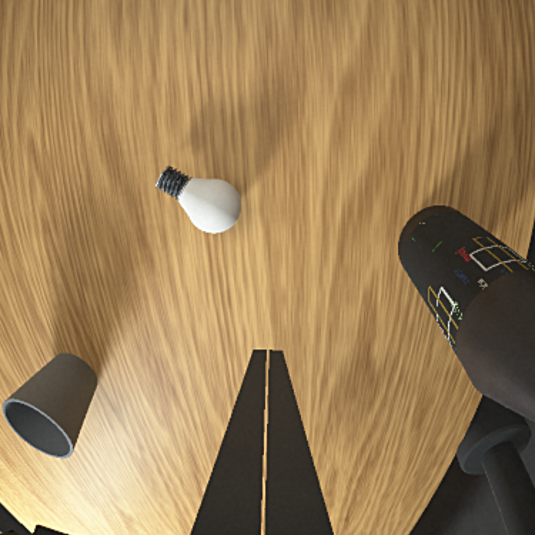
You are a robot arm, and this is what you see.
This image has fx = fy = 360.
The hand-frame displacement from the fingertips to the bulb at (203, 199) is 0.038 metres to the left, 0.047 metres up and 0.079 metres forward.
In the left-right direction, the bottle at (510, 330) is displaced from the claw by 0.089 metres to the right.
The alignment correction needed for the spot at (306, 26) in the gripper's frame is 0.021 metres to the right and 0.148 metres up.
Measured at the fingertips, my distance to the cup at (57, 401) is 0.205 metres.
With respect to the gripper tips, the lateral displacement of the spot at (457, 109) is 0.119 metres to the right.
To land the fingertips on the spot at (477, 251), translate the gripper 0.099 metres to the right, 0.041 metres up and 0.025 metres forward.
